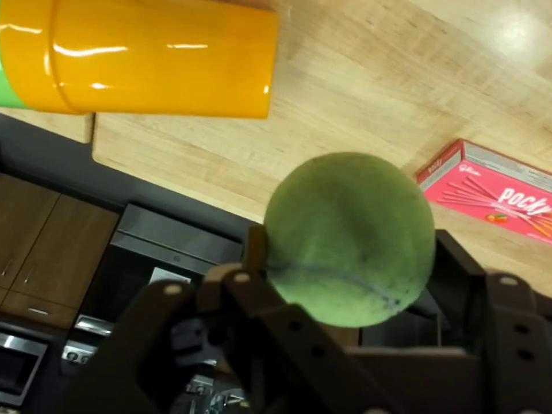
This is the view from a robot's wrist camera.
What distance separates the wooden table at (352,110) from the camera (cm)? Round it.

33 cm

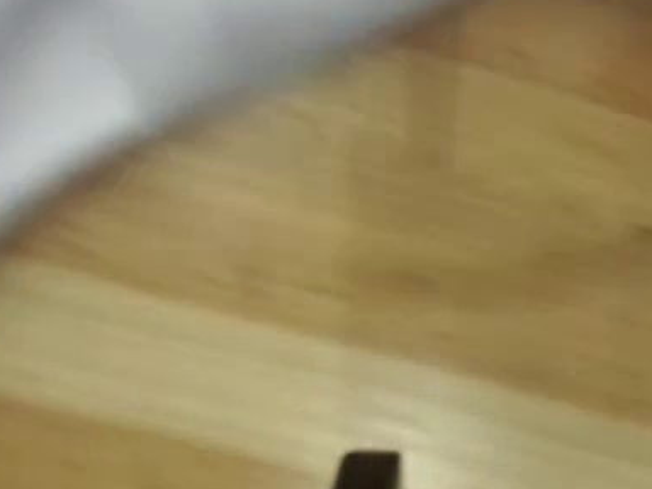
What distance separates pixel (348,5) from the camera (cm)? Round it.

19 cm

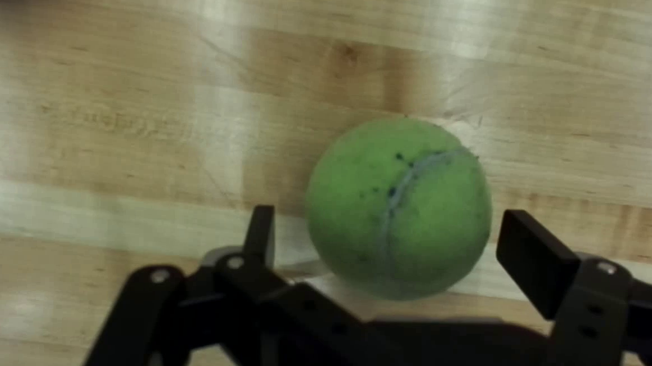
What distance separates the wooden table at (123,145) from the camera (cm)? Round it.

18 cm

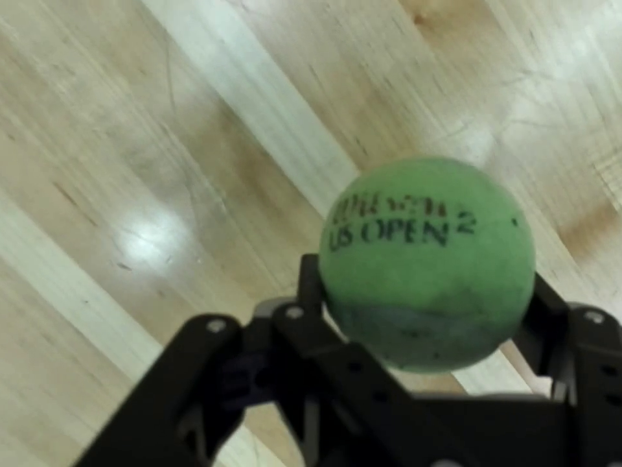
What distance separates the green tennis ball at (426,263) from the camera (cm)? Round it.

12 cm

